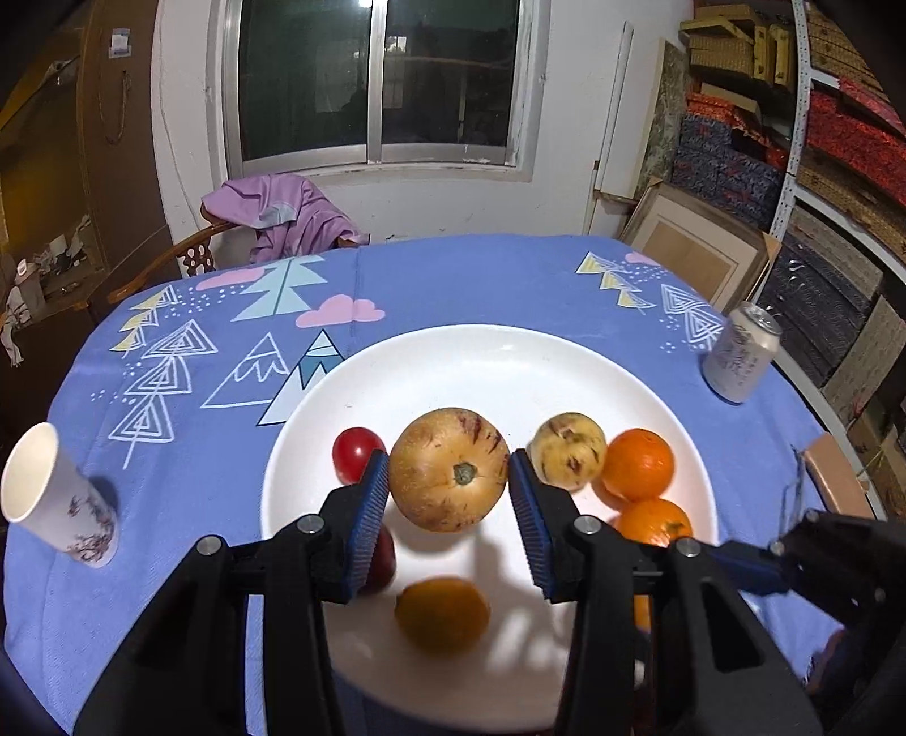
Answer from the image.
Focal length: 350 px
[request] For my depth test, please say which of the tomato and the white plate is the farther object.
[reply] the white plate
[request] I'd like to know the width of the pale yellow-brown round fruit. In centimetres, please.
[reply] 4.0 cm
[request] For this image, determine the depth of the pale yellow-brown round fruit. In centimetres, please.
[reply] 10.8 cm
